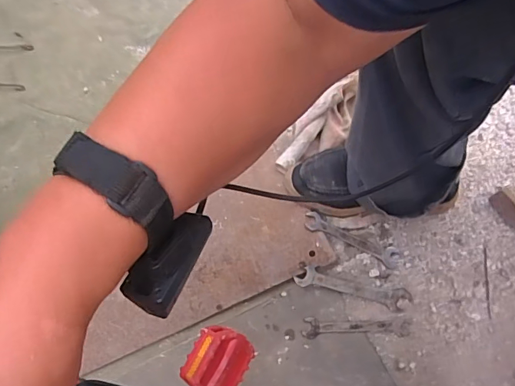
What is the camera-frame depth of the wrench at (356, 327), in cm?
65.2
